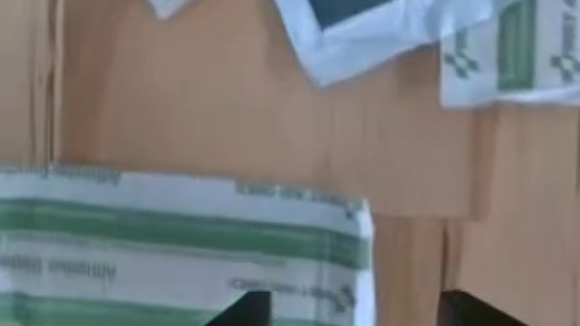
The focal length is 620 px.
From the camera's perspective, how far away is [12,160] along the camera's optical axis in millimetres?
130

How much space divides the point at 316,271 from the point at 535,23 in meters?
0.064

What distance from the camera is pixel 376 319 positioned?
0.129 meters

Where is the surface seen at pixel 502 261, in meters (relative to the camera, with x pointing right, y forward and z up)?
(0.044, 0.126, -0.020)

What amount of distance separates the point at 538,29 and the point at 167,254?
0.282ft

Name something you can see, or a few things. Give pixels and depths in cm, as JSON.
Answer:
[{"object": "green-striped packet", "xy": [159, 257], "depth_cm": 12.9}]

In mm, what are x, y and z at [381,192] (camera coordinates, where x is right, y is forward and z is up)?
(19, 126, -6)

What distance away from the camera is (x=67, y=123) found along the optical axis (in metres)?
0.128

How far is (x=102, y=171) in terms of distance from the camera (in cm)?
12.9

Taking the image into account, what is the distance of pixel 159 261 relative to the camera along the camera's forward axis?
0.425ft

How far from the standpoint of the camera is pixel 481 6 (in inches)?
4.67

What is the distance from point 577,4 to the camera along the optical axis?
4.64 inches

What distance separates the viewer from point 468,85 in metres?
0.121

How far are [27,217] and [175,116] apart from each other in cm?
3.8
